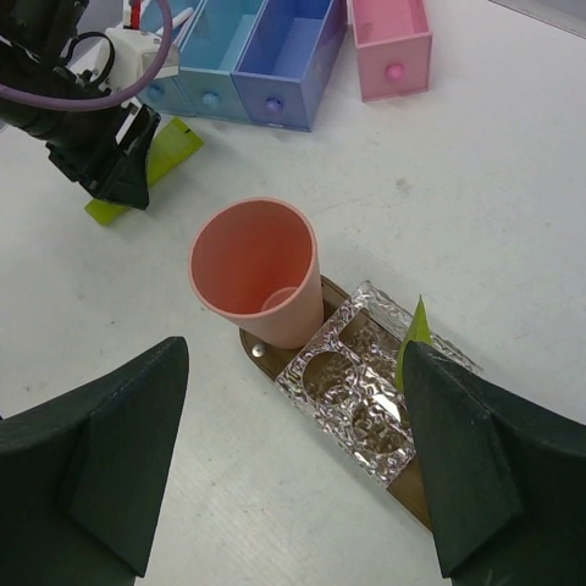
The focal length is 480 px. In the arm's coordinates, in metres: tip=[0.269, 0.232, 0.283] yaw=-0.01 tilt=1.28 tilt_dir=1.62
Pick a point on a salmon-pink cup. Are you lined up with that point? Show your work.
Salmon-pink cup: pixel (254, 274)
Spot straight below the gripper: (350, 427)
Offset right in the picture ≈ -0.078 m
Offset up in the picture ≈ 0.130 m
Picture right, in the arm's axes = (cos(yaw), sin(yaw)) = (cos(-0.01), sin(-0.01)) = (1.000, -0.010)
Picture up, in the arm's axes = (-sin(yaw), cos(yaw)) = (0.010, 1.000)
Move = offset right * picture right + offset up * picture up = -0.078 * (1.000, -0.010) + 0.130 * (0.010, 1.000) = (-0.077, 0.131) m
Target = tip + move = (0.269, 0.232) + (-0.077, 0.131) = (0.192, 0.363) m
Distance to move = sqrt((-0.077)^2 + 0.131^2) = 0.152 m
Lined up (within 0.02 m)? 0.152 >= 0.02, so no
